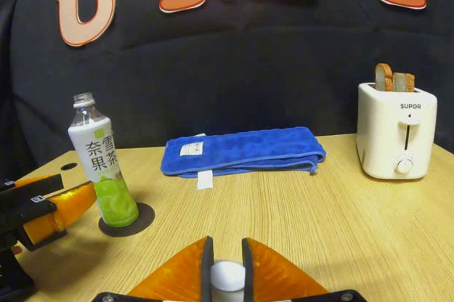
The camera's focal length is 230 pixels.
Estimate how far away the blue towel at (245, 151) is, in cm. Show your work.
Physical size ≈ 38.8 cm
Edges: (163, 155), (323, 149)
Apparent size = √((323 − 163)² + (155 − 149)²) = 160 px
Depth = focal length × physical size / apparent size = 230 × 38.8 / 160 = 55.8 cm
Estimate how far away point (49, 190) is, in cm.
25.8
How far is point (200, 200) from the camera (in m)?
0.392
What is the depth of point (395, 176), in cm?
32.9
